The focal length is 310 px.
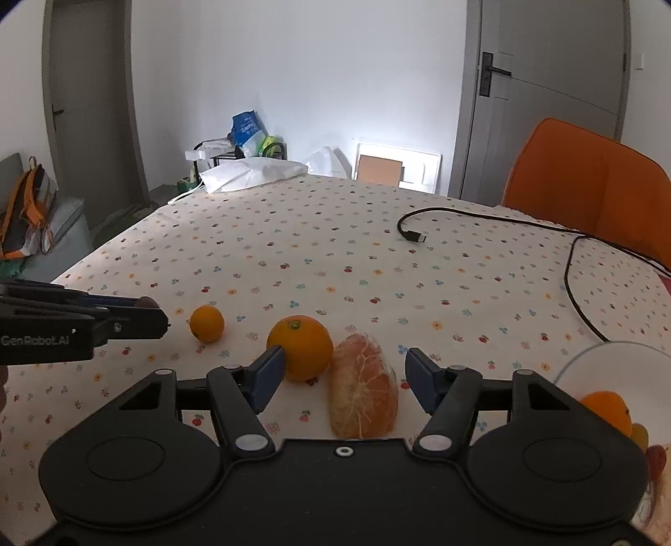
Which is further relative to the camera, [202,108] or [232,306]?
[202,108]

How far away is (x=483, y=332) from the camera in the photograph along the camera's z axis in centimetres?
21.3

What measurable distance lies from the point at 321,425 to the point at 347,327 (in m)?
0.077

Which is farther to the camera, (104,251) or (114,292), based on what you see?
(104,251)

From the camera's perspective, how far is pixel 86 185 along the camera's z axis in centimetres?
174.4

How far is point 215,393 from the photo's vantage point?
2.96 inches

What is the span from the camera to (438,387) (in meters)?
0.093

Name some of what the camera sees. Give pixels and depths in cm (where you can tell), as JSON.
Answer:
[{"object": "wrapped peeled citrus", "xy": [362, 392], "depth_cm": 15.5}, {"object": "clear bowl", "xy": [604, 357]}, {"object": "orange", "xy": [610, 410]}]

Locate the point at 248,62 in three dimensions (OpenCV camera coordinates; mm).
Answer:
(-597, -1330, 1541)

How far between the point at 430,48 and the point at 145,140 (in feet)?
7.434

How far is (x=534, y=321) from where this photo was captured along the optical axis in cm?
22.1

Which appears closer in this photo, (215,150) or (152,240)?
(152,240)

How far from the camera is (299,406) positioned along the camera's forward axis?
165 mm

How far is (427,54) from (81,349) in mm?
1666

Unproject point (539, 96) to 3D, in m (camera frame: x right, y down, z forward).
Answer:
(0.935, -0.865, 1.095)

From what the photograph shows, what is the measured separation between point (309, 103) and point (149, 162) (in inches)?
62.92

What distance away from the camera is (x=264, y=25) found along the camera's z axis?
53.69 inches

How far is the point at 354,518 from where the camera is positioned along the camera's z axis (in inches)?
1.50
